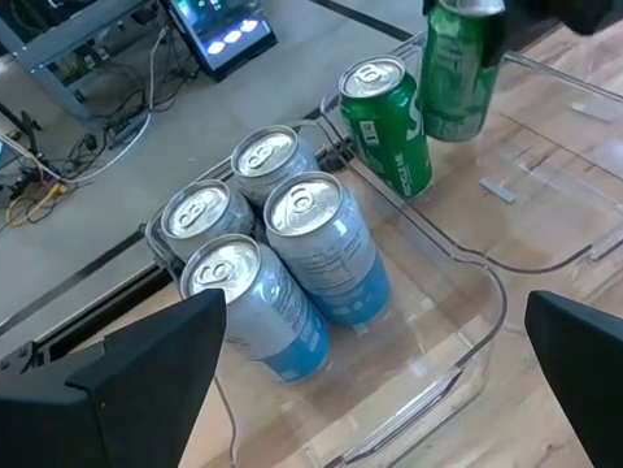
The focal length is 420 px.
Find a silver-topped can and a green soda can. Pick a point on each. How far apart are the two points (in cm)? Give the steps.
Silver-topped can: pixel (321, 239), depth: about 26.6 cm
Green soda can: pixel (458, 70), depth: about 32.8 cm
Difference across the image: about 16.9 cm
Depth difference = 32.8 - 26.6 = 6.2 cm
Distance = sqrt(difference across the image^2 + depth difference^2) = sqrt(16.9^2 + 6.2^2) = 18.0 cm
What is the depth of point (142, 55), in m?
2.759
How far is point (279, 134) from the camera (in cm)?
33.1
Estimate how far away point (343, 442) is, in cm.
30.3
